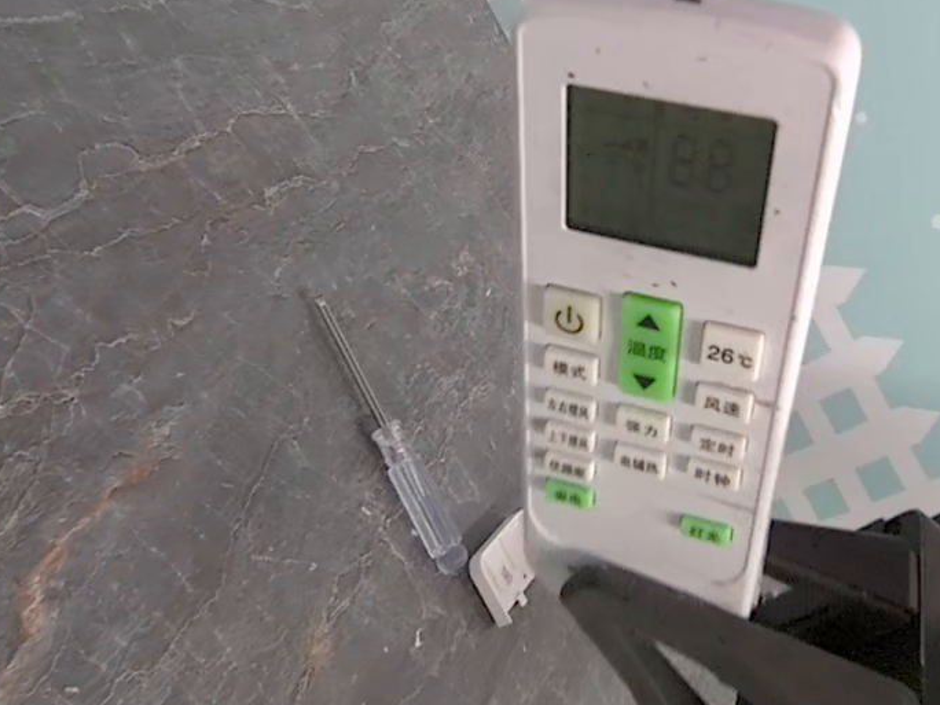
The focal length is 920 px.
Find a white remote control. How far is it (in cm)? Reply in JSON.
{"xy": [683, 88], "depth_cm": 14.5}
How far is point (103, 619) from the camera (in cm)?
32.1
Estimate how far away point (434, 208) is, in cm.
58.0
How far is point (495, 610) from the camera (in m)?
0.462
